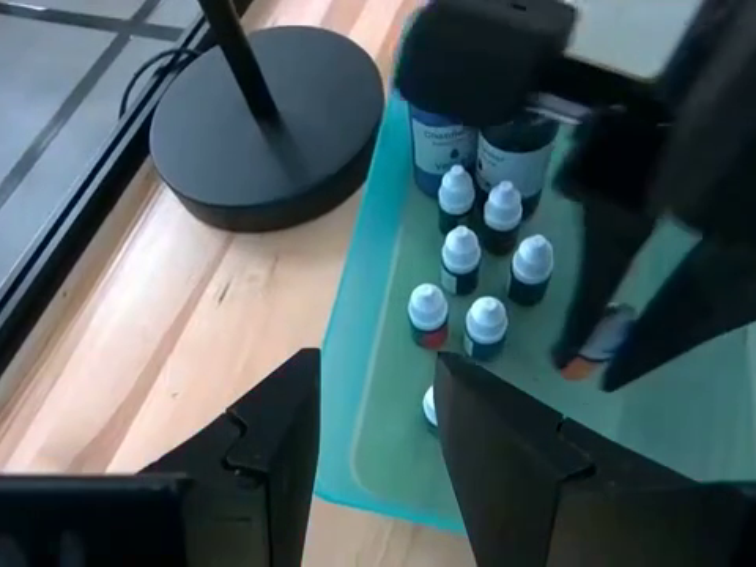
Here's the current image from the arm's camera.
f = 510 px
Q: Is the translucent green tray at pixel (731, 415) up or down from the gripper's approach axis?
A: down
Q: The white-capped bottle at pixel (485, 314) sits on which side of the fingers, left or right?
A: right
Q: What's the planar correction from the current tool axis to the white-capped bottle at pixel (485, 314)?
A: 0.052 meters to the right and 0.030 meters down
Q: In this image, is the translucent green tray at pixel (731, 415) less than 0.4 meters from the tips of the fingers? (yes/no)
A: yes
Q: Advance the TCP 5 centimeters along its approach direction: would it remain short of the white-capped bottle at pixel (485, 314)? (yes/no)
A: yes
